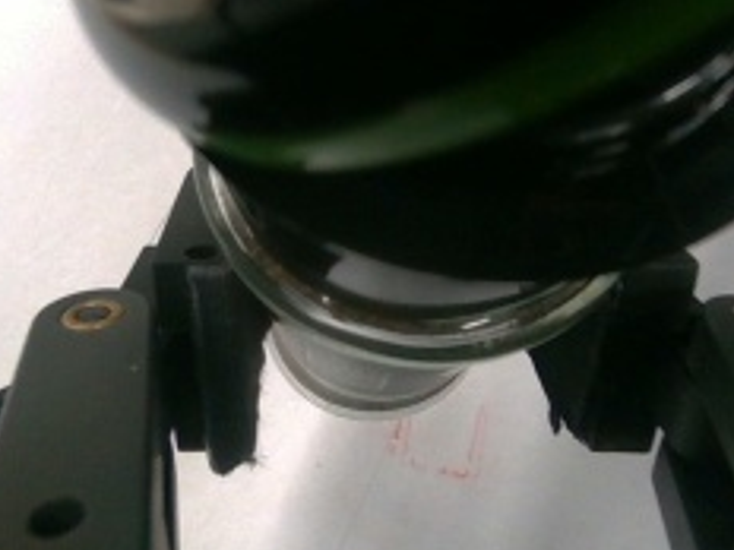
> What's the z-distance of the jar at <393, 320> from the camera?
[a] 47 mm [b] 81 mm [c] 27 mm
b
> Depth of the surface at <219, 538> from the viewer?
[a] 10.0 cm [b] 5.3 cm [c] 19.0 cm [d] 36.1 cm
c
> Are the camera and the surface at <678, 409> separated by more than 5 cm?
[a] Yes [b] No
a
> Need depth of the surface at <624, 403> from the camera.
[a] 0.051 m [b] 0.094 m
b
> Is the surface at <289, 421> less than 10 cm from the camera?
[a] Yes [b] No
b
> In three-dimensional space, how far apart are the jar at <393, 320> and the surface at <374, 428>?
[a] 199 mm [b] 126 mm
b
